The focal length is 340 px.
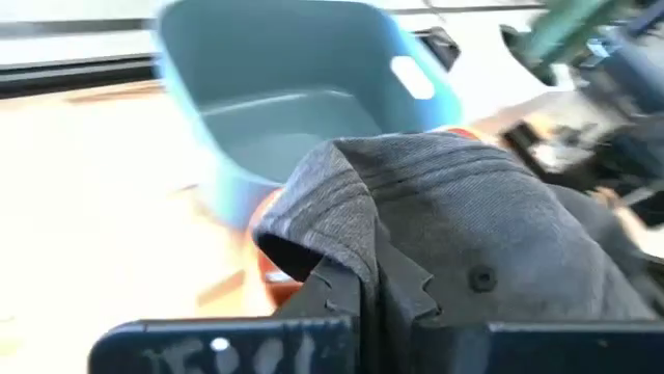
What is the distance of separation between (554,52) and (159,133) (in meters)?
0.484

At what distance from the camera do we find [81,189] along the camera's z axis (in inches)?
11.25

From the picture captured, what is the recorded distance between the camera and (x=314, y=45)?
41.6 cm

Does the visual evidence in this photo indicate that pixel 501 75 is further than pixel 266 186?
Yes

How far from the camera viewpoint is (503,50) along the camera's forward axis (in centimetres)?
45.4

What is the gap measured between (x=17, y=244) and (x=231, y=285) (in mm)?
161

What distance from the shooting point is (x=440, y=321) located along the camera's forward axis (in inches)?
2.25

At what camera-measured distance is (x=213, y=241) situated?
31.1 cm

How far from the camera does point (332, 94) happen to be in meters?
0.480

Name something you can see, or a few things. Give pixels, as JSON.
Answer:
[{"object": "top button", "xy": [479, 279]}]

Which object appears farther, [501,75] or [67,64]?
[501,75]

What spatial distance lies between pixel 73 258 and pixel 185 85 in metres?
0.187

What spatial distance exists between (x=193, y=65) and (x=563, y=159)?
56.5cm

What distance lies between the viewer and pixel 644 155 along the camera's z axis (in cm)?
45.6

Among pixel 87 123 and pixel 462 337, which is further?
pixel 87 123

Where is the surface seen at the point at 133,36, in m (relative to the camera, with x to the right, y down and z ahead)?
(-0.235, -0.179, 0.388)

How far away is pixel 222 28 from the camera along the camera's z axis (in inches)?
12.86

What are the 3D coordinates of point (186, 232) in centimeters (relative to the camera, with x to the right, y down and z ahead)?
(-13.6, 3.8, 30.5)
